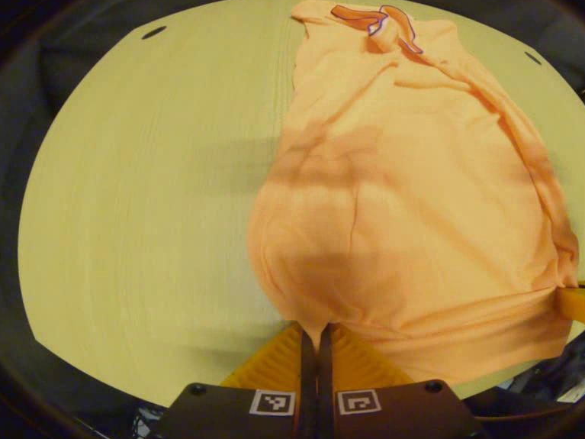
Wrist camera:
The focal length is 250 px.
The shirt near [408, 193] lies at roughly 165 millimeters from the camera.
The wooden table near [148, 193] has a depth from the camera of 187 millimeters.
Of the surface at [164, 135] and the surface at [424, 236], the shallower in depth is the surface at [424, 236].
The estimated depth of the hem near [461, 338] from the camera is 138 millimeters.
